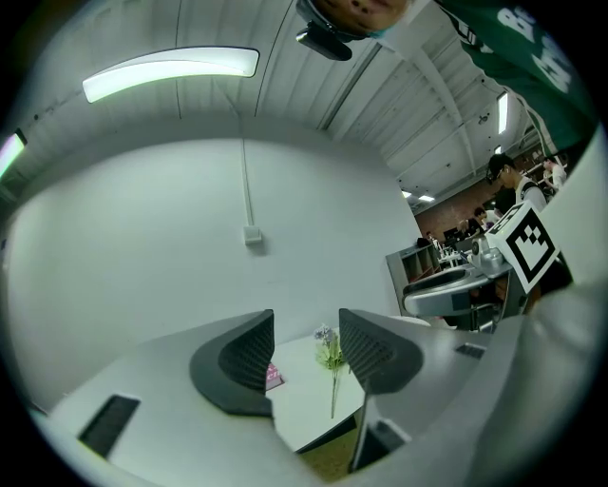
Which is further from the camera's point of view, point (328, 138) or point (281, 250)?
point (328, 138)

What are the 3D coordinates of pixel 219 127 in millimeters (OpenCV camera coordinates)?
(-640, -860, 818)

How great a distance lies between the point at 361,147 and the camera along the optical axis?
151.4 centimetres

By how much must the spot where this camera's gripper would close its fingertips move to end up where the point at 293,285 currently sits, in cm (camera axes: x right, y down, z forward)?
(-6.8, 16.9, 59.7)

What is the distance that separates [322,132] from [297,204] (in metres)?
1.033

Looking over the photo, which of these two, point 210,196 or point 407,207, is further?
point 407,207

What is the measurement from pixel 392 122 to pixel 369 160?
63.3 cm

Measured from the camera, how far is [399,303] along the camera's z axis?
0.939 m

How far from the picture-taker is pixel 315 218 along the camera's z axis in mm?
895

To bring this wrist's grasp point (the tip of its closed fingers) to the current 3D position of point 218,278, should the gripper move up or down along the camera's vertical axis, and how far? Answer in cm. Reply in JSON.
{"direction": "down", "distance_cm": 10.8}

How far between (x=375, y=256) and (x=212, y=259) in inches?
40.77

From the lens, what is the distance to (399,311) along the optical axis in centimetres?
93.4

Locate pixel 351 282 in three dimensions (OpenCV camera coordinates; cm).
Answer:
(28.6, 25.6, 85.0)

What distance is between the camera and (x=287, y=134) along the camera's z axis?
106.3 cm

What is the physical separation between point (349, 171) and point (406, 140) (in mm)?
1430

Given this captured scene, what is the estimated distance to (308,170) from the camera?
3.298 ft

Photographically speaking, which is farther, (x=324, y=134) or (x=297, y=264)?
(x=324, y=134)

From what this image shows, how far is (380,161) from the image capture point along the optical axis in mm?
1606

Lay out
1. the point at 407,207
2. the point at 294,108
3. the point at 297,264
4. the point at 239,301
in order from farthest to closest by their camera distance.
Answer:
the point at 407,207 > the point at 294,108 > the point at 297,264 > the point at 239,301

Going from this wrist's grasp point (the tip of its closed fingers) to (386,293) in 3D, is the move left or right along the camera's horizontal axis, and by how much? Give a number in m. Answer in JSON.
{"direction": "right", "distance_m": 0.588}

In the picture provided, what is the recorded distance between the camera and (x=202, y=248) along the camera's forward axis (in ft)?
1.894

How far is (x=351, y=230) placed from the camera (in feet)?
3.226

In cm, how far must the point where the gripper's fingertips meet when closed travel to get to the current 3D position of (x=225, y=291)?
60.4

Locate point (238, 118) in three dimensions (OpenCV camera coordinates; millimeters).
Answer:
(-555, -1040, 922)

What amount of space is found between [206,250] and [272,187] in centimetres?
51.5

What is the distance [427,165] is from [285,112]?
117.06 inches

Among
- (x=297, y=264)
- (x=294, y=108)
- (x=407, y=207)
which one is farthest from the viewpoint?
(x=407, y=207)
